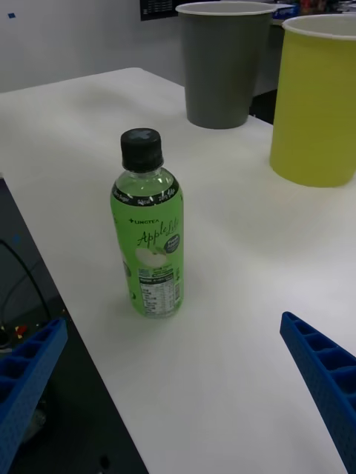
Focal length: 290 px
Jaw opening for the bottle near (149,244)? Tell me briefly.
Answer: Close to 0.060 m.
